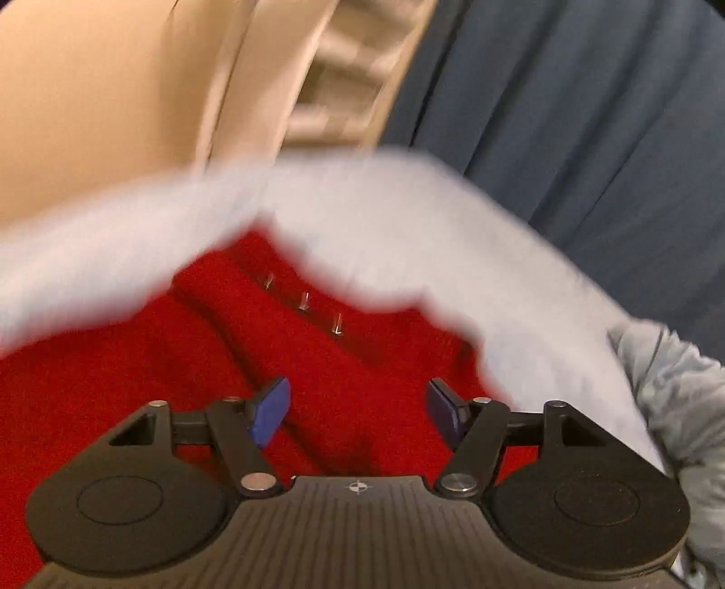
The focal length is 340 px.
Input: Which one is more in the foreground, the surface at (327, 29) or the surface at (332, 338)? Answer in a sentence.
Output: The surface at (332, 338) sits closer.
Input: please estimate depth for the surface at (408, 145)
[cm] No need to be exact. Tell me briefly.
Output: Somewhere near 107 centimetres.
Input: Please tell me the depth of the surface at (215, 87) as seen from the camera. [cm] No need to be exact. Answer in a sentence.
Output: It's about 59 centimetres away.
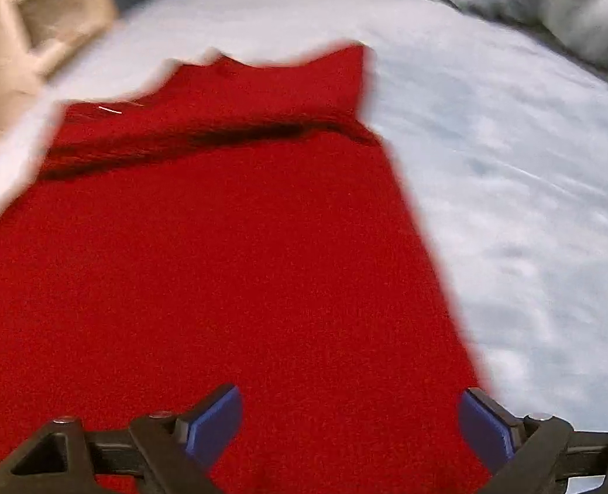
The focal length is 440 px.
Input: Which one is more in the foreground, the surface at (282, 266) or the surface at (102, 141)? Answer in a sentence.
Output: The surface at (282, 266) sits closer.
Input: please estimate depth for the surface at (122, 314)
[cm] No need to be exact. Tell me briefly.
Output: Somewhere near 31 centimetres.
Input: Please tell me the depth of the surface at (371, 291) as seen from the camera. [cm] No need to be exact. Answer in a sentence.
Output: It's about 29 centimetres away.
